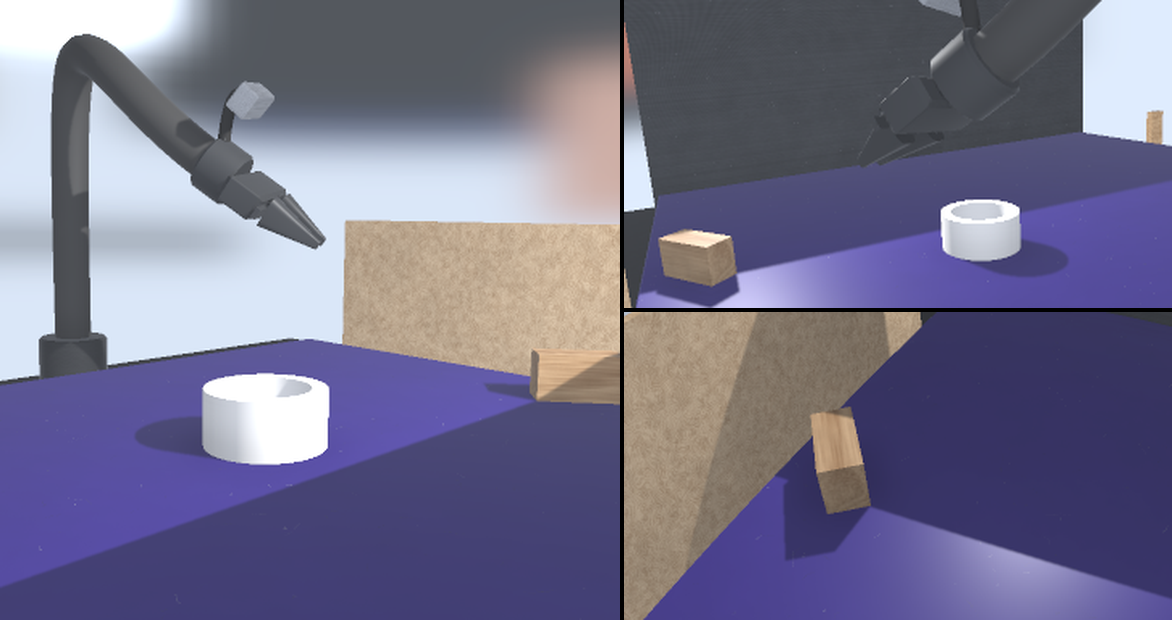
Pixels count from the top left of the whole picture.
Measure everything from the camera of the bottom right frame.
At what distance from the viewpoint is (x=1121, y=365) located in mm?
566

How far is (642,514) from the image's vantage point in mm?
419

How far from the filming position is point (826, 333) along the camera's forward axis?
63.3 centimetres

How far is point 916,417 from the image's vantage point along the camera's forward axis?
51.2cm

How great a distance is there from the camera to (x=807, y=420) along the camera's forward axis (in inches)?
25.35

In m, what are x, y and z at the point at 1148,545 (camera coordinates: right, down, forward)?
(0.211, 0.065, 0.352)

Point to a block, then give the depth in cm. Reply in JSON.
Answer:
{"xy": [839, 462], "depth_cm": 38.8}

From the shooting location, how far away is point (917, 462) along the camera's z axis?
1.494 ft

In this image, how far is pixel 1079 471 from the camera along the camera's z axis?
42.5 centimetres

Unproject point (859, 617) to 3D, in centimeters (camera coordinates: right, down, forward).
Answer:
(-2.7, 11.1, 33.0)

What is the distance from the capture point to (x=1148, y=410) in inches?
19.26
